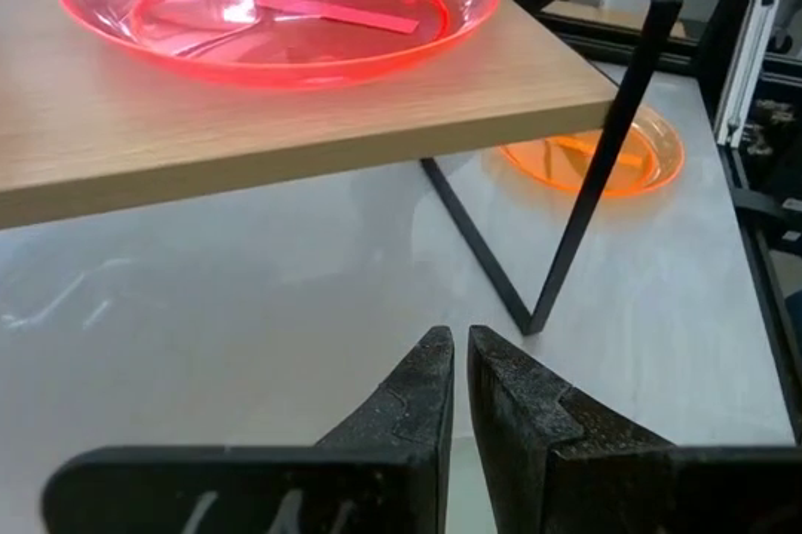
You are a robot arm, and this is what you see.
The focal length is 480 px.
(1) Figure out the three-component gripper-frame offset to the orange plate located at (554, 157). Tell me briefly.
Solution: Move the gripper 9.9 cm right, 0.9 cm up and 30.2 cm forward.
(2) Along the tool's pointing axis, how far past the tip is the pink plate located at (271, 43)? Tell me briefly.
Solution: Something like 9.3 cm.
(3) How far to the side of the end effector does the pink plate located at (271, 43) lie? Tell me briefly.
Solution: For the pink plate located at (271, 43): 6.4 cm left.
